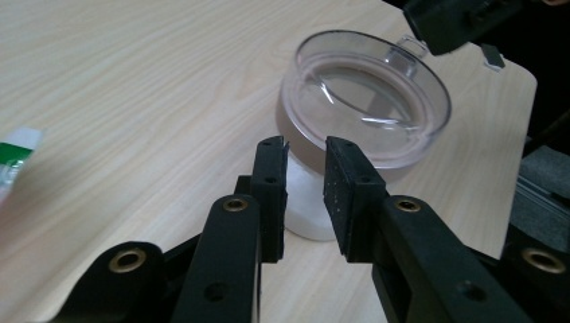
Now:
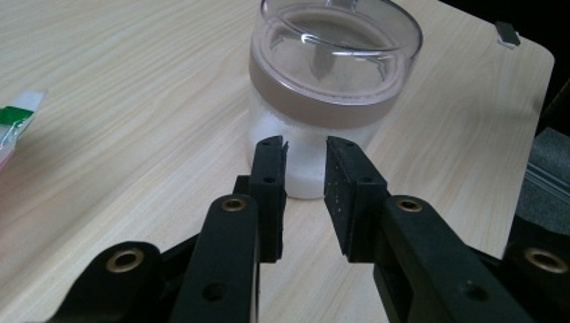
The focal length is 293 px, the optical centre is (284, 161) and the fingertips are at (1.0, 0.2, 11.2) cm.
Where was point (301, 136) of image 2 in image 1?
[314, 184]
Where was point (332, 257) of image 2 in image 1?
[335, 287]
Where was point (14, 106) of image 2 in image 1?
[7, 143]
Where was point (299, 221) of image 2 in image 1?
[299, 252]
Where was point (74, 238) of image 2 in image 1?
[70, 276]
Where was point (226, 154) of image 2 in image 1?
[225, 183]
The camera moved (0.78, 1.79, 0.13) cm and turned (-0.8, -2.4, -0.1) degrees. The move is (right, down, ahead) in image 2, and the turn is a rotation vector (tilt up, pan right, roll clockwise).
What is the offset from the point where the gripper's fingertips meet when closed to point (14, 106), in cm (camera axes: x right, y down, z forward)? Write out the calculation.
Match in image 1: (7, 143)
Lens distortion: small
With the camera's turn undone = (7, 143) rotated by (0.8, 2.4, 0.1) degrees = (29, 139)
Parallax in y = 139 - 106 = 33 px
Pixels from centre = 139 - 161 = -22 px
Depth = (focal length * move down - pixels from centre * move ahead) / parallax = (293 * 1.79 - (-22) * 0.13) / 33 = (524.47 - (-2.86)) / 33 = 527.33 / 33 = 16.0 cm
Right of the camera: about -14.9 cm
Down from the camera: about -3.0 cm
Offset = (right, down, depth) - fingertips = (-14.9, -3.0, 16.0) - (1.0, 0.2, 11.2) = (-15.9, -3.2, 4.8) cm
Would closing now pinch that exact spot? no
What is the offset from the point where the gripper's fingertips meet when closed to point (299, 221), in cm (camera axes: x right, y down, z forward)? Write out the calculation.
Match in image 1: (299, 252)
Lens distortion: small
With the camera's turn undone = (299, 252) rotated by (0.8, 2.4, 0.1) degrees = (311, 248)
Parallax in y = 248 - 221 = 27 px
Pixels from centre = 248 - 161 = 87 px
Depth = (focal length * move down - pixels from centre * move ahead) / parallax = (293 * 1.79 - 87 * 0.13) / 27 = (524.47 - 11.31) / 27 = 513.16 / 27 = 19.0 cm
Right of the camera = (x - centre x) * depth / focal length = (299 - 284) * 19.0 / 293 = 1.0 cm
Down from the camera = (y - centre y) * depth / focal length = (221 - 161) * 19.0 / 293 = 3.9 cm
Offset = (right, down, depth) - fingertips = (1.0, 3.9, 19.0) - (1.0, 0.2, 11.2) = (0.0, 3.7, 7.8) cm
Would closing now pinch that exact spot? no
